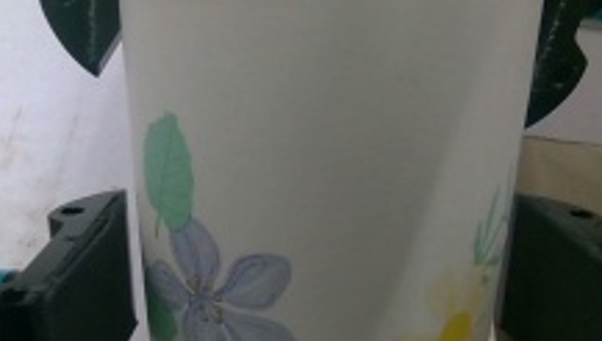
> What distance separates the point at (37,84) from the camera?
Approximately 24.1 centimeters
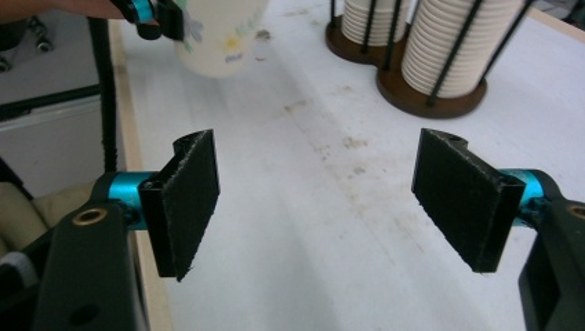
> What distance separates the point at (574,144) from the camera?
Approximately 25.6 centimeters
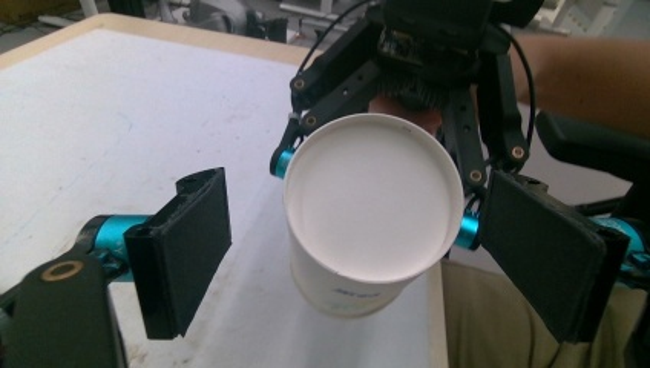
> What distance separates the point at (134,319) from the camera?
Approximately 20.5 centimeters
